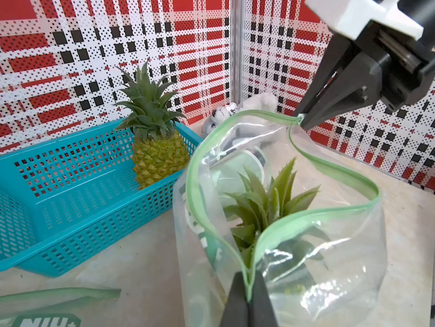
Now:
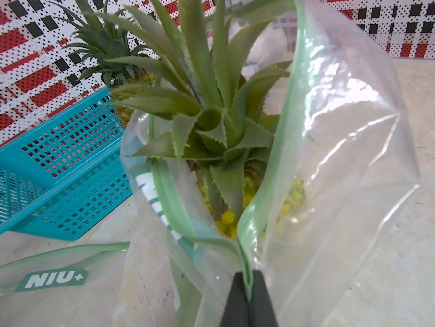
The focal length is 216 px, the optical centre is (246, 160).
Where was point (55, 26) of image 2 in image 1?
[87, 58]
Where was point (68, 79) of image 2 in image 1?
[80, 103]
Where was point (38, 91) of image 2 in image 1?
[48, 109]
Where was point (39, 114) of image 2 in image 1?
[39, 130]
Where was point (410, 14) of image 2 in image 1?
[375, 134]
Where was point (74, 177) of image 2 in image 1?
[91, 221]
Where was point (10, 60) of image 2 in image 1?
[33, 77]
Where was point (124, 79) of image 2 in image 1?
[155, 137]
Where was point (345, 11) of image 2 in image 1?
[330, 114]
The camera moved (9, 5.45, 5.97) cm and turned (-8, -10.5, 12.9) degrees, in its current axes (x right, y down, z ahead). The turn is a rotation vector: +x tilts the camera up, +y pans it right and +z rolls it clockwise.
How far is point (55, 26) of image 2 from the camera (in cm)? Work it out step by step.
In image 1: (87, 58)
Lens distortion: small, but non-square pixels can throw off triangulation
Estimated depth ~ 44.8 cm
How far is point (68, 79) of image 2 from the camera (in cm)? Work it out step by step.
In image 1: (80, 103)
Lens distortion: small, but non-square pixels can throw off triangulation
Estimated depth ~ 49.2 cm
